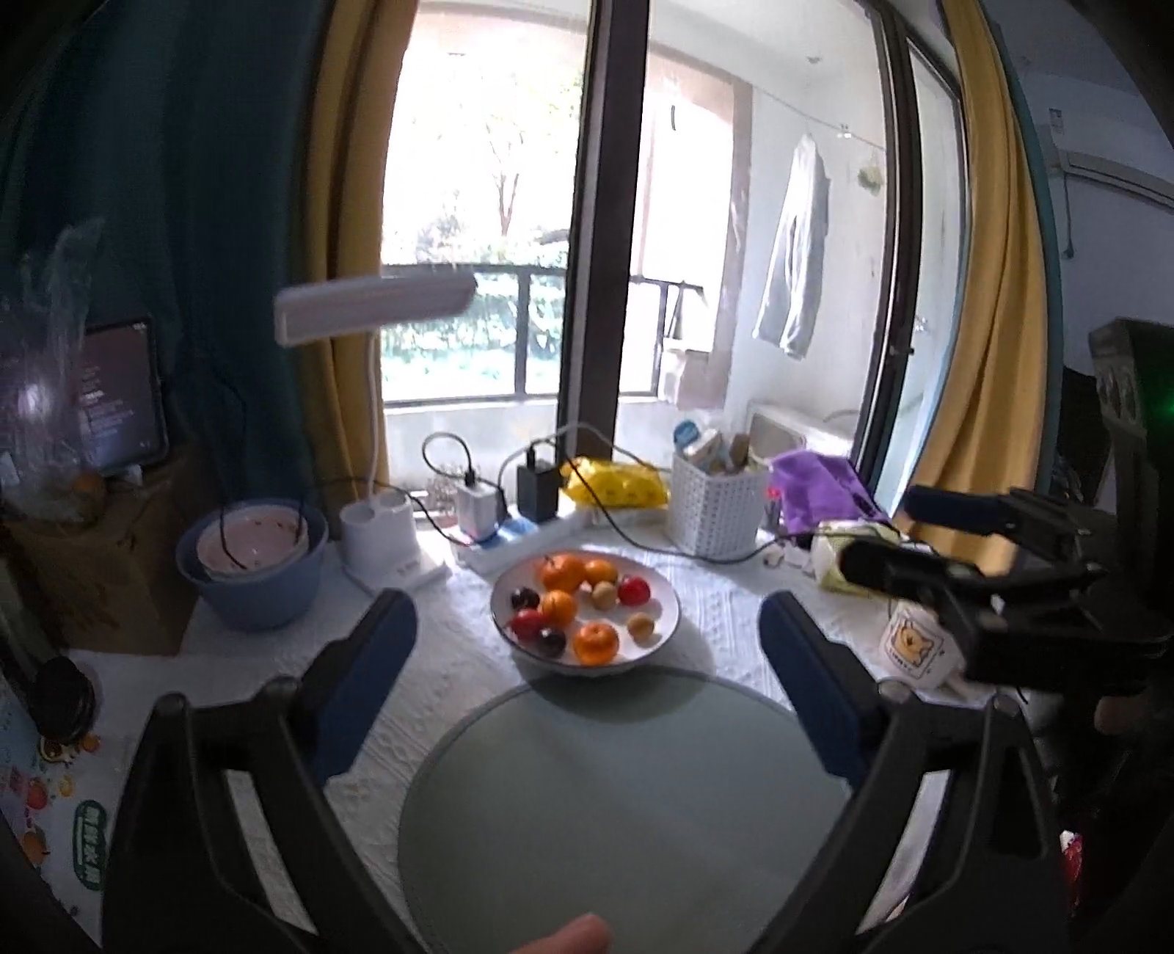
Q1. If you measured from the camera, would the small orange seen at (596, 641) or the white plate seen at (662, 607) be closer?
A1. the small orange

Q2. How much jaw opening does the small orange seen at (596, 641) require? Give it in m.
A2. 0.038 m

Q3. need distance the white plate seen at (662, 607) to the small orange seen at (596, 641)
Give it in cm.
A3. 10.0 cm

